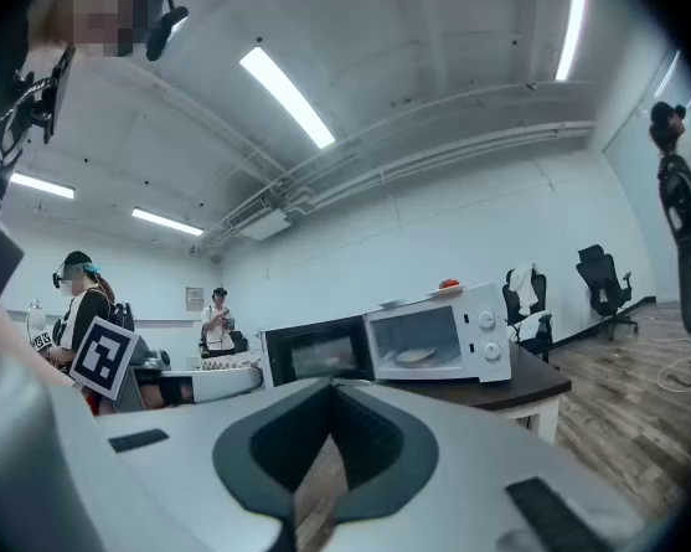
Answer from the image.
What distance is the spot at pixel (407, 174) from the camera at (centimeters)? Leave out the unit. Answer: 236
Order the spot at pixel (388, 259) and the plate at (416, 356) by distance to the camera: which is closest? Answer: plate at (416, 356)
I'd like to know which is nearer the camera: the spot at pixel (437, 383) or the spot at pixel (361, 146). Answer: spot at pixel (437, 383)
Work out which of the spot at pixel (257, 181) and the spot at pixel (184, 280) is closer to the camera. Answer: spot at pixel (257, 181)
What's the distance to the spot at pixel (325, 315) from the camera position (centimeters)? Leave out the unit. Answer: 283
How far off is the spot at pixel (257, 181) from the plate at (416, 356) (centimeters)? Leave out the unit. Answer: 325
